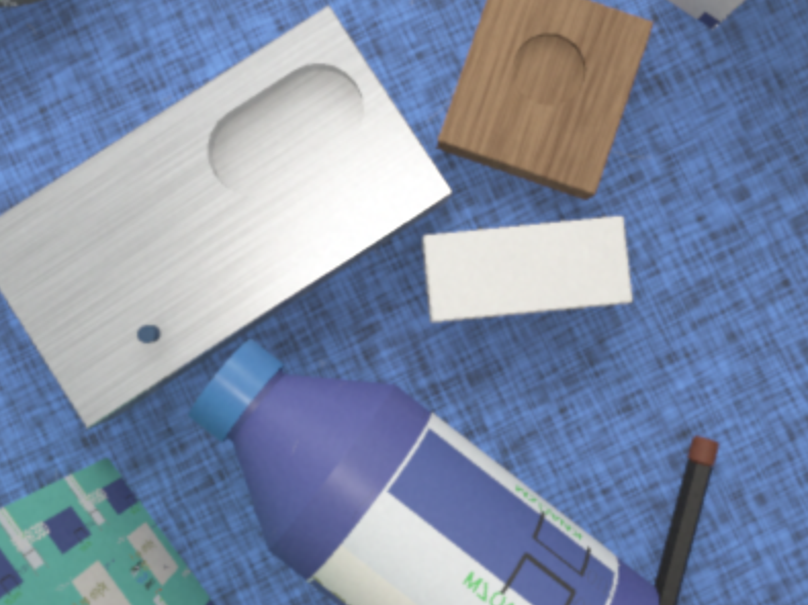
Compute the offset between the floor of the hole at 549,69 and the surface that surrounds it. About 0.003 m
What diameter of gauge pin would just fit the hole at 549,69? About 0.024 m
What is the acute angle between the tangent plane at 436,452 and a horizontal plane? About 52°
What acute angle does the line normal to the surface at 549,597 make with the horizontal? About 66°
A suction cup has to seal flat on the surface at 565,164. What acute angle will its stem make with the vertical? About 0°
